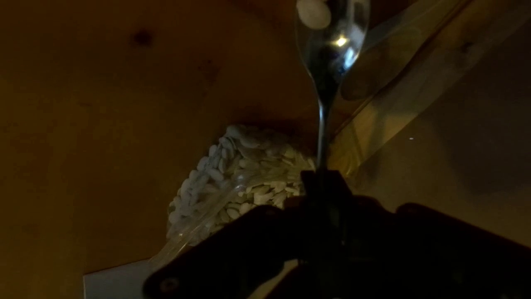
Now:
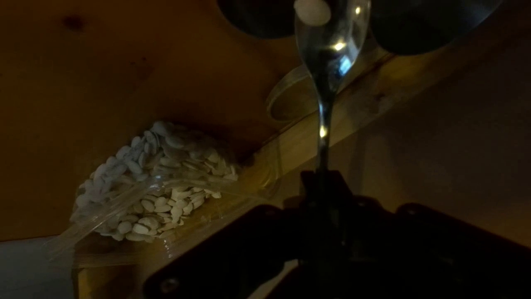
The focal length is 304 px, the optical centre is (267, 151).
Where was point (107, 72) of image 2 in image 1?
[178, 82]
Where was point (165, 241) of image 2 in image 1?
hidden
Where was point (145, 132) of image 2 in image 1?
[220, 139]
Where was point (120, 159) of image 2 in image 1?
[201, 170]
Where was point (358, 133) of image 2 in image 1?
[447, 94]
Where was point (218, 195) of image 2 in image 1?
[299, 192]
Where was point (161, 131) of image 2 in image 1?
[235, 134]
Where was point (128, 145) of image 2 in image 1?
[206, 155]
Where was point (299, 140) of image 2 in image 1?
[376, 118]
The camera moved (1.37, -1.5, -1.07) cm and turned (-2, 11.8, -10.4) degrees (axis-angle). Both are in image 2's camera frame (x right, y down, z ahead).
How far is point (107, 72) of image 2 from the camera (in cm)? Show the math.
Match in image 1: (178, 82)
Lens distortion: small
Without the rotation = (178, 82) rotated by (2, -11.8, 10.4) degrees = (121, 42)
Parallax in y = 42 − 72 = -30 px
Pixels from centre = 42 − 151 = -109 px
Depth = (focal length × move down − pixels from centre × move ahead) ÷ parallax = (304 × (-1.5) − (-109) × (-1.07)) ÷ (-30) = (-456 − 116.63) ÷ (-30) = -572.63 ÷ (-30) = 19.1 cm
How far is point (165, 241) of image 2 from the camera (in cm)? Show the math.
Match in image 1: hidden, so can't triangulate
Estimated depth ≈ 38.3 cm
